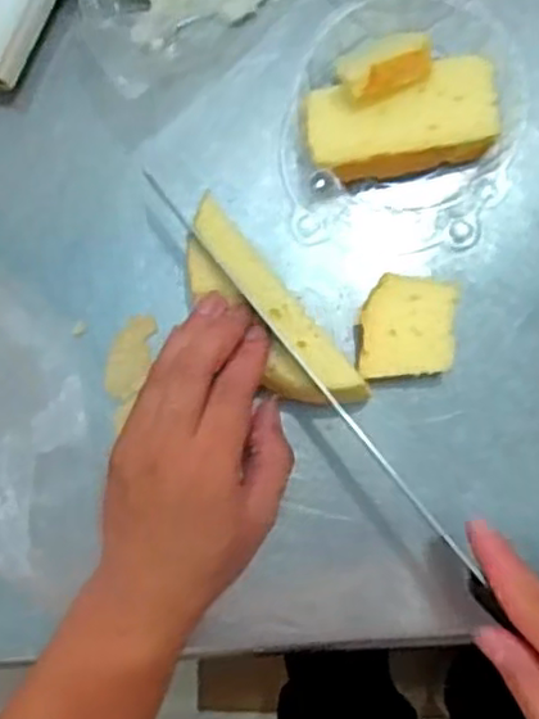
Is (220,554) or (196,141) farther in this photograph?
(196,141)

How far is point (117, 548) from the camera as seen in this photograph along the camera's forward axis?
378 millimetres

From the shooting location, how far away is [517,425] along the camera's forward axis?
1.396 feet

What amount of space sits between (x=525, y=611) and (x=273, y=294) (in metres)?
0.178

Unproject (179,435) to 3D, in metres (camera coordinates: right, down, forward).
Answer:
(-0.039, 0.033, 0.356)

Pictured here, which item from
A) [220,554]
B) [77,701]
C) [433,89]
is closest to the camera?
[77,701]

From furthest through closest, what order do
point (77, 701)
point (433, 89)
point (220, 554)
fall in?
point (433, 89) > point (220, 554) > point (77, 701)

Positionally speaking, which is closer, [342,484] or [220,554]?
[220,554]

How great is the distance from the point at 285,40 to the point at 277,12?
15mm

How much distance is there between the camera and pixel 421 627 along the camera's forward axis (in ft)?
1.387

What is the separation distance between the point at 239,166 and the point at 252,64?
0.053 m

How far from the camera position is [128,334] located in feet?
1.424

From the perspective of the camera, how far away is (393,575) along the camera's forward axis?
1.403 ft

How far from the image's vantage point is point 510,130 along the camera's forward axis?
434 millimetres

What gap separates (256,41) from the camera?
1.448 ft

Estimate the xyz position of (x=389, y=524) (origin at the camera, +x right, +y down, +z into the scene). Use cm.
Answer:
(6.3, 8.7, 43.0)

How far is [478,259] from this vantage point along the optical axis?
0.432m

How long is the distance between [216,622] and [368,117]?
26.5 centimetres

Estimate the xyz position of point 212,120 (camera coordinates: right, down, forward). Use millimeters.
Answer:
(-30, -126, 445)

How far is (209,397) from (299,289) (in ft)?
0.302

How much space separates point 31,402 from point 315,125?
193 mm

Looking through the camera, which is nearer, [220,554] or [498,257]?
[220,554]

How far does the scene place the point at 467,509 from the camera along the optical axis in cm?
42.5
